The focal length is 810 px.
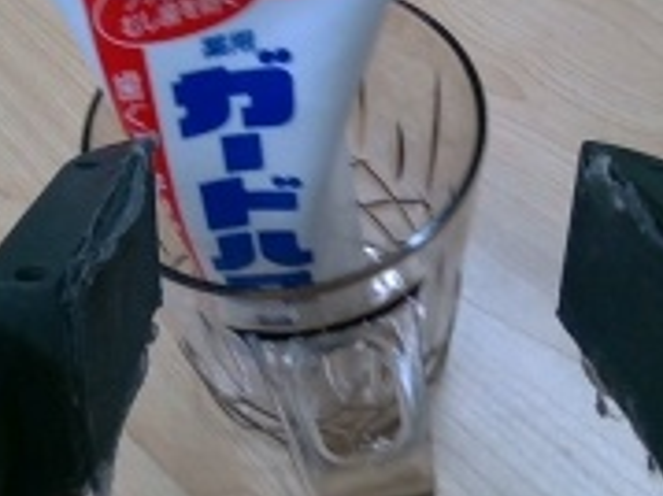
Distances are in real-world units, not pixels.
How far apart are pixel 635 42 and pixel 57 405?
26.7 centimetres

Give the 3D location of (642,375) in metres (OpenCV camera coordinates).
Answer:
(0.033, 0.013, 0.088)

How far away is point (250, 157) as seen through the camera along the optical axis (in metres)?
0.130

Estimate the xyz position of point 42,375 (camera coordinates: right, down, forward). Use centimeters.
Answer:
(-2.6, 1.1, 7.2)

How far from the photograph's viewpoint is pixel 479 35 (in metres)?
0.295

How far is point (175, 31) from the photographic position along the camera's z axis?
0.115 metres

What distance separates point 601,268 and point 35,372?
0.063 meters

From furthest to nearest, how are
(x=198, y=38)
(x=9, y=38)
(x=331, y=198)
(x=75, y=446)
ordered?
(x=9, y=38) → (x=331, y=198) → (x=198, y=38) → (x=75, y=446)

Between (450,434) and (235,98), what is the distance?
13.0cm

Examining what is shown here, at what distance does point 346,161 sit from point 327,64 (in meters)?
0.025

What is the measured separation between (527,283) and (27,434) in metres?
0.188

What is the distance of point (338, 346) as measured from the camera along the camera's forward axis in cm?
15.0

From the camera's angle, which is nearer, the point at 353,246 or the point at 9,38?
the point at 353,246

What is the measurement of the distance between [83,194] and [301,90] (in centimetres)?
4.5

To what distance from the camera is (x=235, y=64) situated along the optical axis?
118mm

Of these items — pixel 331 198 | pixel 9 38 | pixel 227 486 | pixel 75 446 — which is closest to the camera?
pixel 75 446

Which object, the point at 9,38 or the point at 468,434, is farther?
the point at 9,38

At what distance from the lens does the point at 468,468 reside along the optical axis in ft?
0.708

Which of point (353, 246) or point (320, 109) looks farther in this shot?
point (353, 246)

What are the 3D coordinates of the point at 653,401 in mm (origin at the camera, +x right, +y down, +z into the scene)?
(33, 16, 86)

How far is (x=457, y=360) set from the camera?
231 mm

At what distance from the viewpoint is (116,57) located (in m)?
0.118

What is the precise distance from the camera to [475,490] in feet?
0.699
